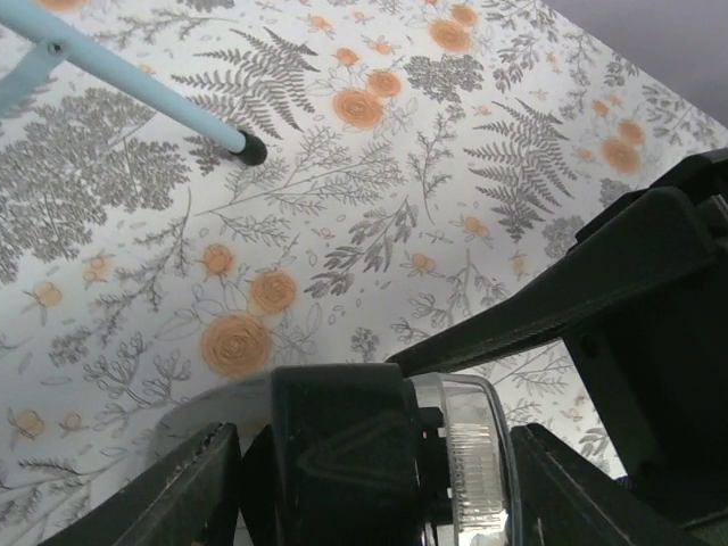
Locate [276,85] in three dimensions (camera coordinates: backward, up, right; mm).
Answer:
(-380, 145, -67)

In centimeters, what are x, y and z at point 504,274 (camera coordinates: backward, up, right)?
(-35.8, -0.1, 10.2)

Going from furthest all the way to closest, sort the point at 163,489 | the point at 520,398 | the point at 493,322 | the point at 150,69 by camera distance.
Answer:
the point at 150,69 → the point at 520,398 → the point at 493,322 → the point at 163,489

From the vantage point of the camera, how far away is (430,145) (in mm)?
395

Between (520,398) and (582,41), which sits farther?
(582,41)

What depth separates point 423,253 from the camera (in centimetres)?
34.7

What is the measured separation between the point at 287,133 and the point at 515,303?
288 millimetres

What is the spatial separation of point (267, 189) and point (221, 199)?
0.032 metres

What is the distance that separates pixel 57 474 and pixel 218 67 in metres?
0.291

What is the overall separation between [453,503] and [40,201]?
11.99 inches

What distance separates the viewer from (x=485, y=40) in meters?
0.476

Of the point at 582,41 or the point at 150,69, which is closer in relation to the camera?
the point at 150,69

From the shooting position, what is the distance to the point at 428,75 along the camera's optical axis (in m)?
0.431

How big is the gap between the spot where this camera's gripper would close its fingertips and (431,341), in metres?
0.028

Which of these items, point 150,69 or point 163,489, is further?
point 150,69

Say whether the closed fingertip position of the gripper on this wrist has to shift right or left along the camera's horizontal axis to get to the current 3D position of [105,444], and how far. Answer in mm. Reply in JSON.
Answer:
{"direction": "left", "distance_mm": 132}

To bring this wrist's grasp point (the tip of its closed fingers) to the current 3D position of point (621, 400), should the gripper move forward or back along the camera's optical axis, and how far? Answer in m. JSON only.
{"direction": "forward", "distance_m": 0.051}

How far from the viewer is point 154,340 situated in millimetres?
274

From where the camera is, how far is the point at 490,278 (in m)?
0.354

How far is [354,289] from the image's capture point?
32.1cm

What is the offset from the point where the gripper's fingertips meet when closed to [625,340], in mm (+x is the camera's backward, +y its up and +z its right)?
(-49, 14, 75)

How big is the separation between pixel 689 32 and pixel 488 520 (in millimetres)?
632

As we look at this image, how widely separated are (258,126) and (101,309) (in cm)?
16.8

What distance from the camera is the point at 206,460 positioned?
0.078 metres

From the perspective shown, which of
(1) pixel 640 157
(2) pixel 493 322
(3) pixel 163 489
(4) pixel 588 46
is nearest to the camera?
(3) pixel 163 489

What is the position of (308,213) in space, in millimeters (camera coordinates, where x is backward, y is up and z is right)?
(-337, 41, -38)

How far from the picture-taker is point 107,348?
0.871 ft
